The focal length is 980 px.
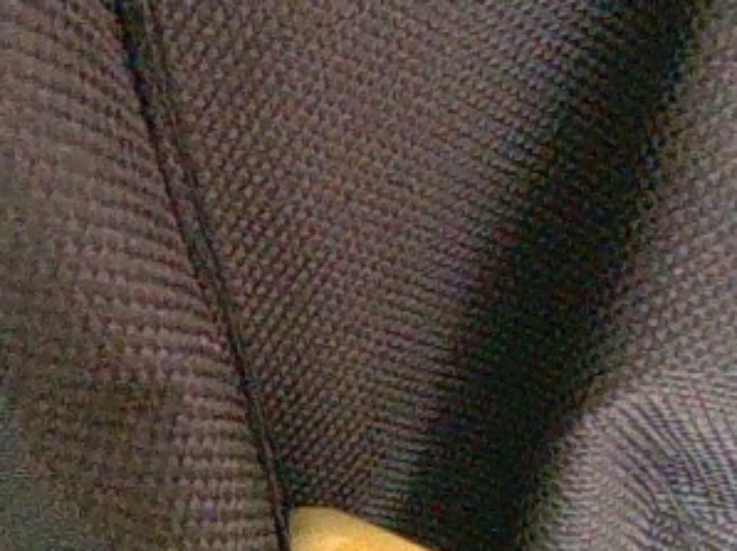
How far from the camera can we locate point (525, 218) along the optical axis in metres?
0.133

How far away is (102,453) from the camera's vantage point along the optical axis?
7.1cm

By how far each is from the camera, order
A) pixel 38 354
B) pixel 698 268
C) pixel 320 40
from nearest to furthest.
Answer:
pixel 38 354
pixel 320 40
pixel 698 268

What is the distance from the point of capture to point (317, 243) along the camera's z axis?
110mm

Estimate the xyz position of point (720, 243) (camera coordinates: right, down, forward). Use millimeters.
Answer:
(46, -5, 134)

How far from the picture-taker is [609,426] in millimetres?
133

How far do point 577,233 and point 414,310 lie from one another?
0.087 ft

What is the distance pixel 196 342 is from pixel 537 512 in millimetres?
72

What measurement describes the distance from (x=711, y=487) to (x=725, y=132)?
0.049 metres

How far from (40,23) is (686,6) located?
94 millimetres

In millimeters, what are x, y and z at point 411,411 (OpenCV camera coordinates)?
(5, 17, 125)

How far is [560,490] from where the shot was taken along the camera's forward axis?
0.133 m

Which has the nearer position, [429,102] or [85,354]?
[85,354]

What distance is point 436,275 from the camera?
4.95 inches

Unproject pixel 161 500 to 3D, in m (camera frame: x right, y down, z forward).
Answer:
(-0.015, 0.017, 0.072)

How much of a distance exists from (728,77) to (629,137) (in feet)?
0.049

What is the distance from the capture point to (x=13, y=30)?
6.7cm

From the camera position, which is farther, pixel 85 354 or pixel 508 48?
pixel 508 48

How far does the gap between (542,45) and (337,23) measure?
0.034 metres

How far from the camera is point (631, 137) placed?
133mm

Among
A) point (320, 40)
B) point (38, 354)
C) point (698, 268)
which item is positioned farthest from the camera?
point (698, 268)

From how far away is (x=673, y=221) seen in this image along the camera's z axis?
0.133 meters
